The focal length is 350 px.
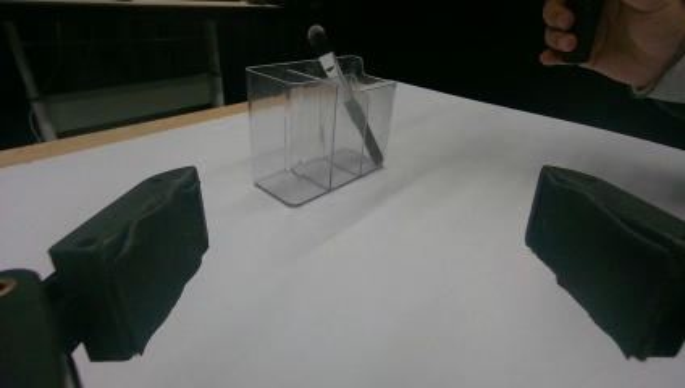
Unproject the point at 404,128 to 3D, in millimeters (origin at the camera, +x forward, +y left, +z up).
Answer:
(492, -87, 92)

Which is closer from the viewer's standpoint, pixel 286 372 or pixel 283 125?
pixel 286 372

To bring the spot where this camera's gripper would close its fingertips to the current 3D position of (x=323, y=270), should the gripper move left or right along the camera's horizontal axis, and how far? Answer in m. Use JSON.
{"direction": "left", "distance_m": 0.022}

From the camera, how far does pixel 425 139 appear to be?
1.503 feet

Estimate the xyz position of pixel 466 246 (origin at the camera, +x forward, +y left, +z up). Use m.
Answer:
(0.262, -0.092, -0.039)

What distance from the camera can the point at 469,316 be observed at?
20.3 centimetres

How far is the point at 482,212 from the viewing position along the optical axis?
30.7cm

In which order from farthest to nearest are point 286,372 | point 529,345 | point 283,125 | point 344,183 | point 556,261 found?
point 344,183 > point 283,125 > point 529,345 > point 286,372 > point 556,261

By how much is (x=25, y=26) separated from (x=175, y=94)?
0.556 meters

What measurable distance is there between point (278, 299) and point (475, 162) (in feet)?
0.956

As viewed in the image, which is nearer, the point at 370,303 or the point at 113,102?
the point at 370,303

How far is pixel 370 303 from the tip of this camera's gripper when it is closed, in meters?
0.114

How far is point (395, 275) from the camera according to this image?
0.229 m

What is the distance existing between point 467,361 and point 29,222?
30.6 centimetres

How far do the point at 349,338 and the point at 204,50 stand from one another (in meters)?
1.879

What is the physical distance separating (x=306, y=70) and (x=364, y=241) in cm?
16.6

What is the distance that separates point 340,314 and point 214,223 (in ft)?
0.411

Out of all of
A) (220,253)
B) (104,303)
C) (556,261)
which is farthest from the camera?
(220,253)

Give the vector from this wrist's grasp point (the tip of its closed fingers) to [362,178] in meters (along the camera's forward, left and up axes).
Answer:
(0.236, -0.010, 0.017)

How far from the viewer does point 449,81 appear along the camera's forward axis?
79.8cm

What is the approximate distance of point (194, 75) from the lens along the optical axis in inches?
67.88

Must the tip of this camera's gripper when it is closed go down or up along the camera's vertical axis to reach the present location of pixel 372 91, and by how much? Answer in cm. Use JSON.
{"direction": "up", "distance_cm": 9.0}

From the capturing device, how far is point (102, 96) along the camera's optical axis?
150.2 cm

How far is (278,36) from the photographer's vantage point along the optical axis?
2033mm

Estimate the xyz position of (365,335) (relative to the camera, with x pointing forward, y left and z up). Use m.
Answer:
(0.186, -0.012, -0.075)

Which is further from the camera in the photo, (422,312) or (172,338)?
(422,312)

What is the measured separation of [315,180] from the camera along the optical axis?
298mm
